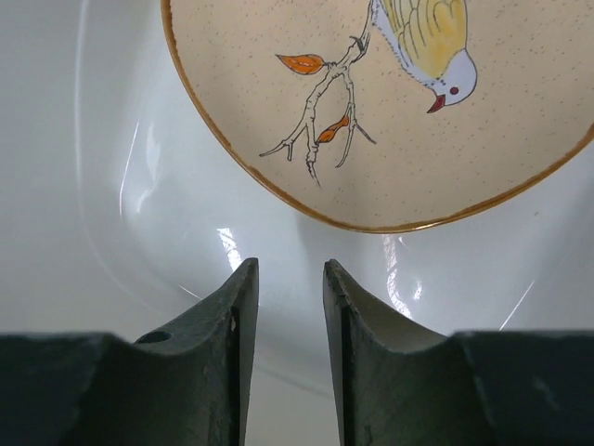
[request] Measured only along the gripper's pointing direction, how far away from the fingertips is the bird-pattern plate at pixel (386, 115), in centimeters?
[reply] 6.3 cm forward.
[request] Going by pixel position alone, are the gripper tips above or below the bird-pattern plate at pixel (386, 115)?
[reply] The gripper tips appear below the bird-pattern plate at pixel (386, 115) in the shot.
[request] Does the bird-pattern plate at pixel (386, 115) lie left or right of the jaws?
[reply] Right for the bird-pattern plate at pixel (386, 115).
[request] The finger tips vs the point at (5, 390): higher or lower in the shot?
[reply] In the shot, the finger tips appear higher than the point at (5, 390).
